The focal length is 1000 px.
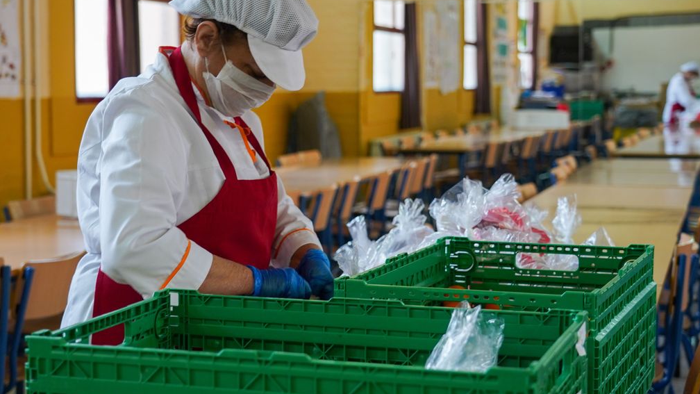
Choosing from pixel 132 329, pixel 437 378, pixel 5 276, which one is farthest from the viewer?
pixel 5 276

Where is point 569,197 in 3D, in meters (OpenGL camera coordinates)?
(0.73, 0.00, -3.31)

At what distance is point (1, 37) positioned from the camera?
5.59 metres

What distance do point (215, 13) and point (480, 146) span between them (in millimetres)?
6947

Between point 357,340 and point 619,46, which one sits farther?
point 619,46

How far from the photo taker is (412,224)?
2429mm

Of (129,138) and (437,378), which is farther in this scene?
(129,138)

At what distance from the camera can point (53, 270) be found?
343 centimetres

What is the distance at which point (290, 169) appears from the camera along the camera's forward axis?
7195mm

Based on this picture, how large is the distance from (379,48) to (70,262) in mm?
6399

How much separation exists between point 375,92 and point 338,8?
34.5 inches

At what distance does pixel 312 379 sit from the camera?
1.08 meters

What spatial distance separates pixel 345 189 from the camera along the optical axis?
6223 millimetres

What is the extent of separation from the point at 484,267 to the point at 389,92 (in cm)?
795

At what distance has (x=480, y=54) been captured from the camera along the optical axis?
9276mm

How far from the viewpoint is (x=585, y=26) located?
336 inches

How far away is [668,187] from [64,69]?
3658mm

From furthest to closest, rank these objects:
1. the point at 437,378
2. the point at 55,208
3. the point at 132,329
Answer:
the point at 55,208 → the point at 132,329 → the point at 437,378

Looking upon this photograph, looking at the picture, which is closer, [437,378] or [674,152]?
[437,378]

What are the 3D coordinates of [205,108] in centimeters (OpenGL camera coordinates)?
(-28, 17, -194)

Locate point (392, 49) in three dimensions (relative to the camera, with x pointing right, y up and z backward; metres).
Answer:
(0.41, 1.42, -9.60)

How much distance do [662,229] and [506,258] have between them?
2399mm

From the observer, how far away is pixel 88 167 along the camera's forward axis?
186cm
